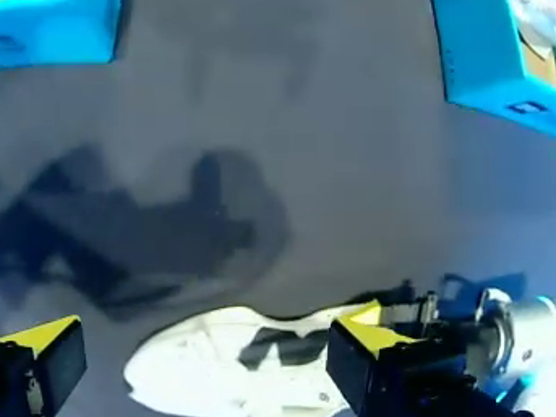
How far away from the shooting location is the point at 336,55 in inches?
14.18

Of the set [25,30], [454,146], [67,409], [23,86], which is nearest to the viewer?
[25,30]

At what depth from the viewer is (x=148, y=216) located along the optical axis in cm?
32.4

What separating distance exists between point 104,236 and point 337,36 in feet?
1.115

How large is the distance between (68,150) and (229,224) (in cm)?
18.4

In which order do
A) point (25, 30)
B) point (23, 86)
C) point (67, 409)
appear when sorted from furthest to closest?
point (67, 409) → point (23, 86) → point (25, 30)

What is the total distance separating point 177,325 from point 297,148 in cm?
22.2

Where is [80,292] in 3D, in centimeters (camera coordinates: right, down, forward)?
(-20.4, 9.3, 31.1)

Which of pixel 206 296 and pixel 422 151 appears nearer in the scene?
pixel 206 296

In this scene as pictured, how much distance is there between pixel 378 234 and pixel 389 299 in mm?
85

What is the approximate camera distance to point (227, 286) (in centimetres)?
35.0

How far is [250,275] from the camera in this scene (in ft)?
1.164

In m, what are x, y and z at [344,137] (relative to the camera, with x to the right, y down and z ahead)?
(0.075, -0.077, 0.369)

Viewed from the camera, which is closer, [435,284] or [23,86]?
[23,86]

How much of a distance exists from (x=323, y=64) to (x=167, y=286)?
0.961 ft

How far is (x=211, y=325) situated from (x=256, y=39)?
0.300m

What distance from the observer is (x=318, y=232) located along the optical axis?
1.213ft

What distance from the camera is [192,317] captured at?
343mm

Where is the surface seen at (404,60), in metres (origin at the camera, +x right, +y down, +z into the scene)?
(0.167, -0.179, 0.384)

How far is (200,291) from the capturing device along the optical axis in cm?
34.3

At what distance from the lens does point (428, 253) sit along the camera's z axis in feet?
1.350

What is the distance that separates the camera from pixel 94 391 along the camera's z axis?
1.056ft

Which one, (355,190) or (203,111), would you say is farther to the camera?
(355,190)
